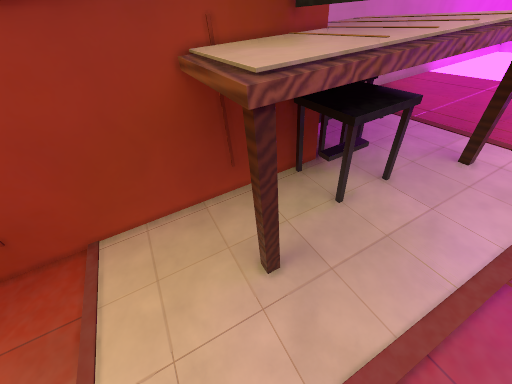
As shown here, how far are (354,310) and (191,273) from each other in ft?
2.089

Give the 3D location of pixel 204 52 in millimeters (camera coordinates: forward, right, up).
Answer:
(771, -174, 471)

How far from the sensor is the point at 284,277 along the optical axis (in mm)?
907

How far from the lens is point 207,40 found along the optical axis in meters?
0.910

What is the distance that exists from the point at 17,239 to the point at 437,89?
3.661m

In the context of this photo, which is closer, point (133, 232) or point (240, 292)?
point (240, 292)

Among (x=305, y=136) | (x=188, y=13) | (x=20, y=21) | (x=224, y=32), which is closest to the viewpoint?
(x=20, y=21)

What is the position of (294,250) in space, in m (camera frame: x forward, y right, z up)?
(1.003, 0.169, -0.257)

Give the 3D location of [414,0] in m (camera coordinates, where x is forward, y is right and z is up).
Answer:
(2.419, 1.680, 2.030)

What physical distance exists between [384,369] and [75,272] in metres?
1.249

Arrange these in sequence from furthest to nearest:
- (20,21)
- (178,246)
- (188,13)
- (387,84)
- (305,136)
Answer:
(387,84) > (305,136) > (178,246) > (188,13) > (20,21)

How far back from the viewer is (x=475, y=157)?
1.359 metres

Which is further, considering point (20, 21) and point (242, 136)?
point (242, 136)

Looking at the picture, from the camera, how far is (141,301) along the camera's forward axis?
87.8 centimetres

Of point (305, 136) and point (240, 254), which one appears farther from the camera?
point (305, 136)

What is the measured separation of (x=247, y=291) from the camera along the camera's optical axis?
874 mm

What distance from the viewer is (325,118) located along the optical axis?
1447mm

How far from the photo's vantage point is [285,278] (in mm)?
903

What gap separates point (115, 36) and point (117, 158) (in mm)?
451

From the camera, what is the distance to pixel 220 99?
3.456 ft

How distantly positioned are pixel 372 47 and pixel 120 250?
125.9cm

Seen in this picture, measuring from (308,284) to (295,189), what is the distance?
0.590 m

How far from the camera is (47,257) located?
1061 millimetres
